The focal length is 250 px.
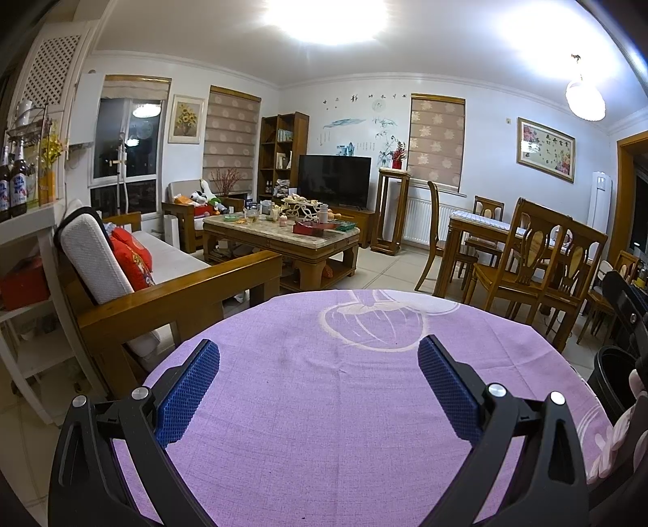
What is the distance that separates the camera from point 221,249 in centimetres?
246.5

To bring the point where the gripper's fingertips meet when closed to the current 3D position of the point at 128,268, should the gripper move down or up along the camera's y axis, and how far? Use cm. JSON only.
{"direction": "up", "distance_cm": 5.2}

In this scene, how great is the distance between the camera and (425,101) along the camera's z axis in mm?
2756

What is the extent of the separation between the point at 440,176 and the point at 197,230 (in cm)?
324.7

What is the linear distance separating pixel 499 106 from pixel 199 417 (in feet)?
13.44

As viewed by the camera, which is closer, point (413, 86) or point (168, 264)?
point (168, 264)

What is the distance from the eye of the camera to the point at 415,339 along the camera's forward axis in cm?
31.3

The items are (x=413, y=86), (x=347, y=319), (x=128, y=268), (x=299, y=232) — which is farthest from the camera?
(x=413, y=86)

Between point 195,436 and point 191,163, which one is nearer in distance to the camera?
point 195,436

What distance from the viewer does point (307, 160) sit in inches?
143.96

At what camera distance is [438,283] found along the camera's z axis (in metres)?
1.92

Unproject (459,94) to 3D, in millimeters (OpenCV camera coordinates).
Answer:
(1990, -2525, 2453)

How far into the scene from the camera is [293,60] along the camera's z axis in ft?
8.97

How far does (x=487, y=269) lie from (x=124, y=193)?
387.2cm

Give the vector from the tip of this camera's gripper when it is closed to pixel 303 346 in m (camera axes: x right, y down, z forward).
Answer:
(-0.018, 0.052, 0.155)

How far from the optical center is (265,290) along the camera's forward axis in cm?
102.7

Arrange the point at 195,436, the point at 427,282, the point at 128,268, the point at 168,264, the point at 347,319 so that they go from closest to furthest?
the point at 195,436 → the point at 347,319 → the point at 128,268 → the point at 168,264 → the point at 427,282

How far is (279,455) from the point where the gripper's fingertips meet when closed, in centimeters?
10.9

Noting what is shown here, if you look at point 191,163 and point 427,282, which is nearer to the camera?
point 427,282

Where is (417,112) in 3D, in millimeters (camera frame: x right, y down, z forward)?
(1434, -2327, 2874)

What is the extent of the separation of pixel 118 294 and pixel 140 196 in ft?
9.63

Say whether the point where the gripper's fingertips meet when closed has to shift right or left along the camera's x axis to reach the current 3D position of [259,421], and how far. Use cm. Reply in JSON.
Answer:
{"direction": "left", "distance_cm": 5.0}

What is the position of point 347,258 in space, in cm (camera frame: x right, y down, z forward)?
(27.1, -13.3, 237.5)

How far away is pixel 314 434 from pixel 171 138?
12.499 ft

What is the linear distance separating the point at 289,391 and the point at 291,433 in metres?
0.05

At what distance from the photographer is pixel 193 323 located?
736 mm

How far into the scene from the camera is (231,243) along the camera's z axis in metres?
2.36
